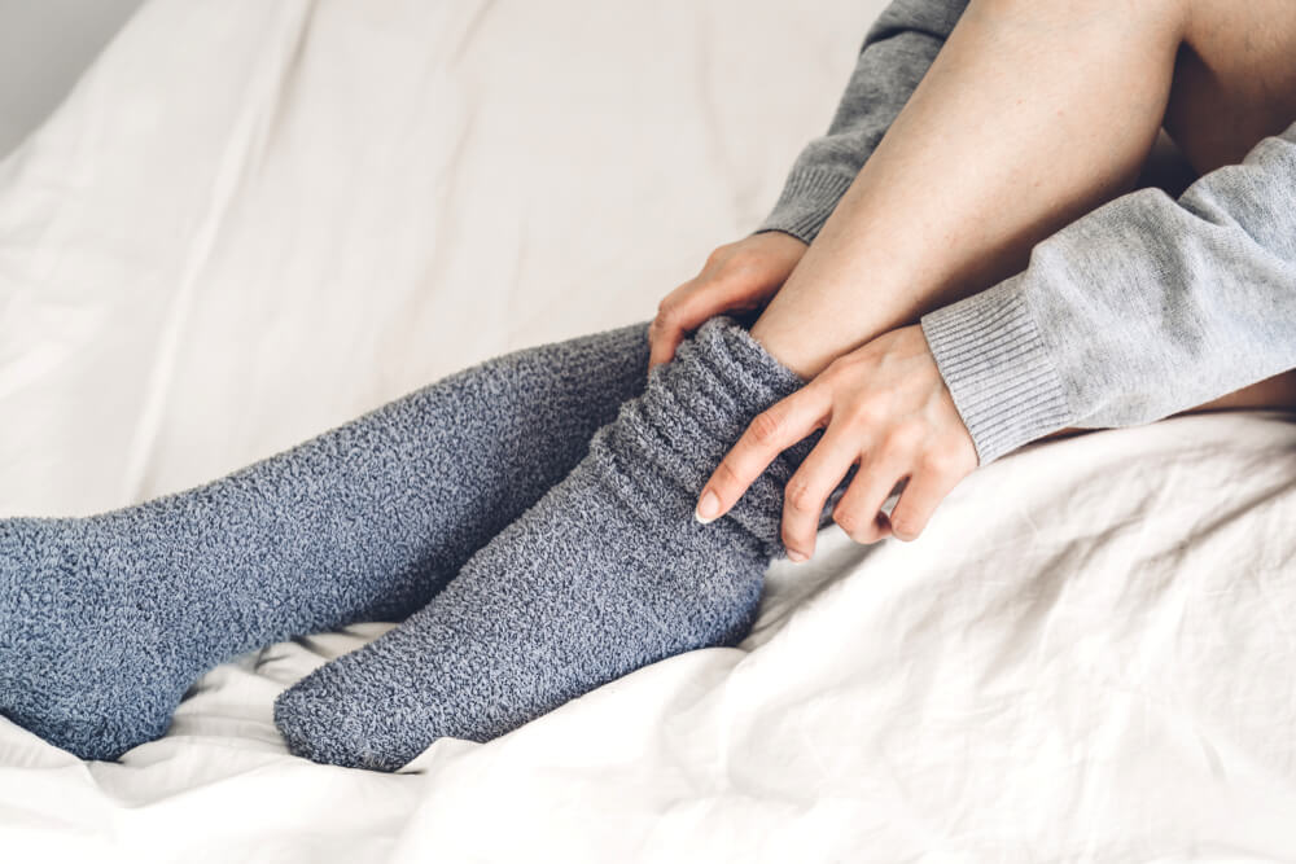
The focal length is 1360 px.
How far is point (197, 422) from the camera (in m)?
0.810
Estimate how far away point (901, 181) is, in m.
0.644
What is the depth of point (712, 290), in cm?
69.2
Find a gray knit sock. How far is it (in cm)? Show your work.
Location: (574, 578)
Opposite edges: (318, 761), (800, 384)
Apparent size = sqrt((800 - 318)**2 + (761 - 384)**2) = 612 px
Actual size ~ 29.0 cm
Depth = focal length * actual size / apparent size = 1360 * 29.0 / 612 = 64.4 cm
